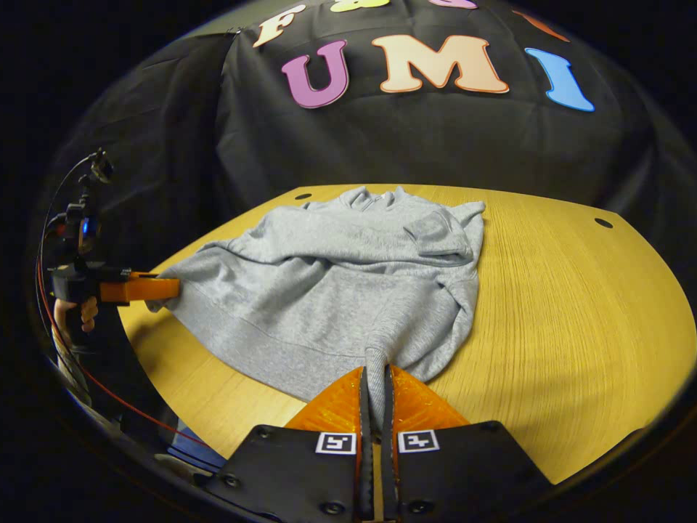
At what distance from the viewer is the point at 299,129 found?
68.6 cm

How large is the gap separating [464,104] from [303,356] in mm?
724

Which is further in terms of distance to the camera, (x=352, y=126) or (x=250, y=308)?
(x=352, y=126)

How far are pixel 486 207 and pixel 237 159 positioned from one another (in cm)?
94.0

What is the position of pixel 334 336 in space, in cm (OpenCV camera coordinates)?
(-1.4, 7.8, 20.5)

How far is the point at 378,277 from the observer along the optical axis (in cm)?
25.7

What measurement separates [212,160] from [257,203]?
33.5 centimetres

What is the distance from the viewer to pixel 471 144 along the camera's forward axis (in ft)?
1.661

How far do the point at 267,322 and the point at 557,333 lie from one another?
0.304m

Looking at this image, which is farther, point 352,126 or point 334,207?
point 352,126

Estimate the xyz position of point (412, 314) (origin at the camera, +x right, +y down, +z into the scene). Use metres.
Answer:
(0.053, 0.050, 0.185)

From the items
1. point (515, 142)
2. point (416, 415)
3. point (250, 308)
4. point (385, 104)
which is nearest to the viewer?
point (416, 415)

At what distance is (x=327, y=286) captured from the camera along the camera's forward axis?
0.262 m

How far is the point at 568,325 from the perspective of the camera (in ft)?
0.506

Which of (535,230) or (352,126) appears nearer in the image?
(535,230)

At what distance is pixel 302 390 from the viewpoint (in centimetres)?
16.3

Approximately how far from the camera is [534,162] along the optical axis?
1.445 feet

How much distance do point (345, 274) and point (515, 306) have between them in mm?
200

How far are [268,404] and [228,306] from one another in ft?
0.471

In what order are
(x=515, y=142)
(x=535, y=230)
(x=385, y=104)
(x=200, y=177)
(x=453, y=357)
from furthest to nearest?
(x=200, y=177), (x=385, y=104), (x=515, y=142), (x=535, y=230), (x=453, y=357)

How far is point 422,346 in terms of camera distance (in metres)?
0.166

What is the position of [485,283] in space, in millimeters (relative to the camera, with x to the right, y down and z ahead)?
(162, 29, 241)

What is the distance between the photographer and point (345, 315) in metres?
0.225
